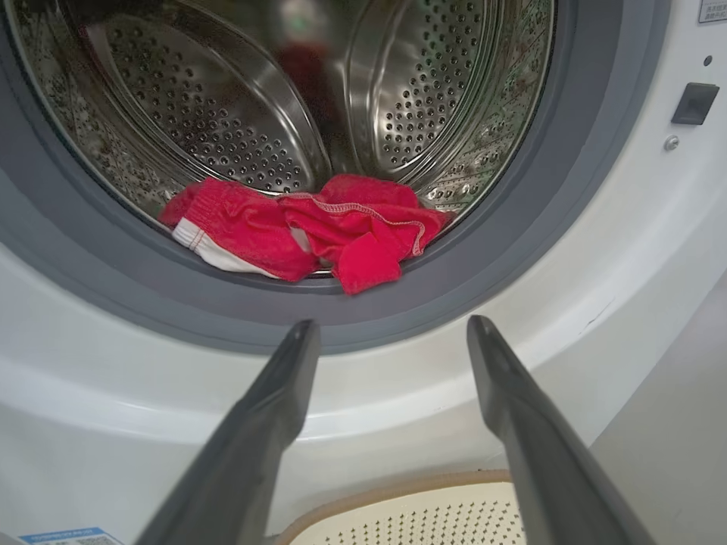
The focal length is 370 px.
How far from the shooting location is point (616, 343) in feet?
0.911

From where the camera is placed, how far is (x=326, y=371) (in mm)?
291

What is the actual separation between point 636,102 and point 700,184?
0.077 metres

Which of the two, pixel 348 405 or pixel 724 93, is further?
pixel 348 405

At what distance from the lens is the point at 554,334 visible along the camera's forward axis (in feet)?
0.922

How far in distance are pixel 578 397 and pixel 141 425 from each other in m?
0.349

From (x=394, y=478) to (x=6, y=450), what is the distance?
0.958 ft

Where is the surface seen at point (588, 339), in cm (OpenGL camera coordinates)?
(18.2, -5.4, -28.0)

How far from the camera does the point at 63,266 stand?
20.0 cm

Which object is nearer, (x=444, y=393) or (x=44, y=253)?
(x=44, y=253)

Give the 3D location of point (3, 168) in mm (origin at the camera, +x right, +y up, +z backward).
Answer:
(-158, 46, -174)

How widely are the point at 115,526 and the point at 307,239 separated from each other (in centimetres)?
29.9

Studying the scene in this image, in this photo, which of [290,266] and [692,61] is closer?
[692,61]

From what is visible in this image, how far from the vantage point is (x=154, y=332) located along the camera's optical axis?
0.246 metres

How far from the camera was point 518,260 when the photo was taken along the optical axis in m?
0.243

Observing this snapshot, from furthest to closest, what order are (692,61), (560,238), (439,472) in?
(439,472)
(560,238)
(692,61)

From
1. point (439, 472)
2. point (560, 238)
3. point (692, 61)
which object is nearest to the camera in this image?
point (692, 61)

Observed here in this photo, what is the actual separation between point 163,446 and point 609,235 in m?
0.339

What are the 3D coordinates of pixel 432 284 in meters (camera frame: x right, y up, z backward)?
(0.052, -0.010, -0.273)

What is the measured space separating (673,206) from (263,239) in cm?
27.7

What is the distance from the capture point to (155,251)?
257 mm

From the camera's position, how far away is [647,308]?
25.8 centimetres

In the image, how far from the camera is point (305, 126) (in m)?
0.511
